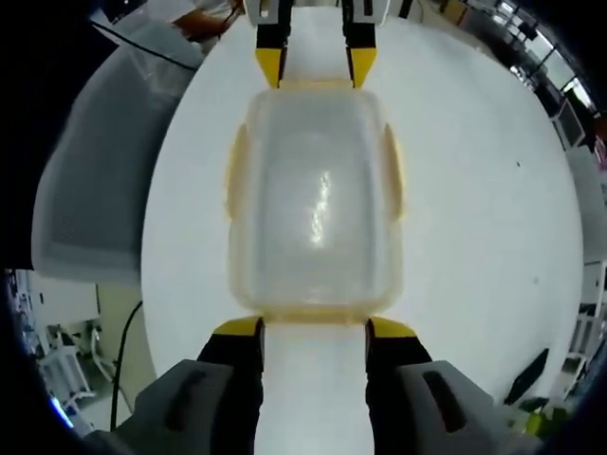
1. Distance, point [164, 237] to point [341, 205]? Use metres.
roughly 0.205m
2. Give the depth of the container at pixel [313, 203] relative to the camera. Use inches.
roughly 7.5in
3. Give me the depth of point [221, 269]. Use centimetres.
roughly 18.4cm
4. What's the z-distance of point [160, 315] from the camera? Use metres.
roughly 0.177m
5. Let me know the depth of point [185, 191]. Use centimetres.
roughly 19.8cm
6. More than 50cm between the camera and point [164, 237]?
nope
